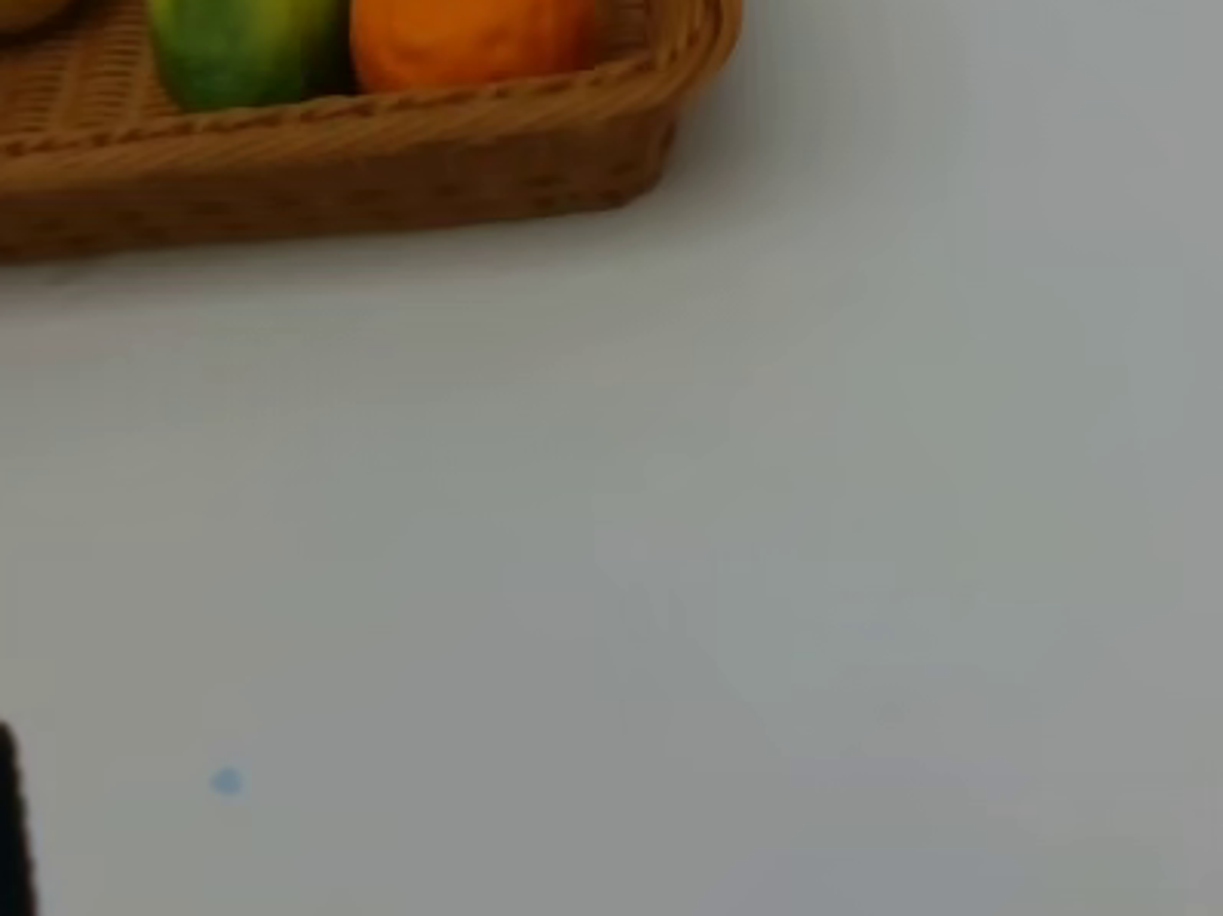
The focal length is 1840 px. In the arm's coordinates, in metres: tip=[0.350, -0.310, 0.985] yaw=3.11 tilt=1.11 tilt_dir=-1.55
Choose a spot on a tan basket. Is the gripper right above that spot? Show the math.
Tan basket: pixel (231, 179)
Going straight down, the gripper lands: below the picture
Gap right in the picture ≈ -0.131 m
Gap up in the picture ≈ 0.322 m
Picture right, in the arm's axes = (cos(yaw), sin(yaw)) = (cos(3.11), sin(3.11)) = (-1.000, 0.032)
Picture up, in the arm's axes = (-sin(yaw), cos(yaw)) = (-0.032, -1.000)
Move = gap right * picture right + gap up * picture up = -0.131 * (-1.000, 0.032) + 0.322 * (-0.032, -1.000) = (0.121, -0.326) m
Target = tip + move = (0.350, -0.310) + (0.121, -0.326) = (0.471, -0.636) m
Length of the move = sqrt(0.121^2 + (-0.326)^2) = 0.348 m
Lined up (within 0.02 m)? 0.348 >= 0.02, so no
